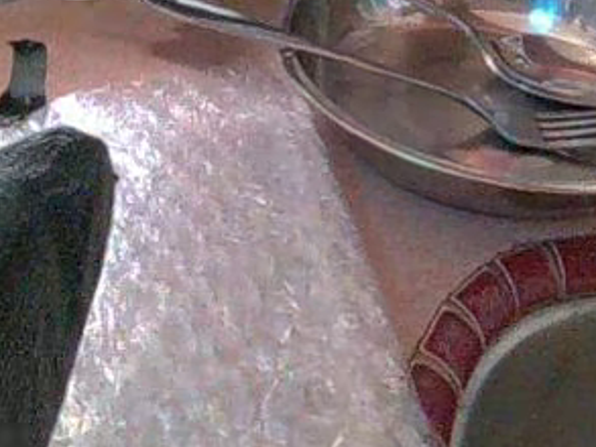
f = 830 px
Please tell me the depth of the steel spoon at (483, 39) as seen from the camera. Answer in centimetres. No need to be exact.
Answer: around 32 cm
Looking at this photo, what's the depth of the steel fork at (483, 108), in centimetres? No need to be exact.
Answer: around 29 cm
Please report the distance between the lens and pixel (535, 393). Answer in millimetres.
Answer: around 272 mm
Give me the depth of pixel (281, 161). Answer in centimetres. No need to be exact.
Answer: around 25 cm
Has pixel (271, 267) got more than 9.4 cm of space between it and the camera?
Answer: yes
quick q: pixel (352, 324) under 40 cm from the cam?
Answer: yes
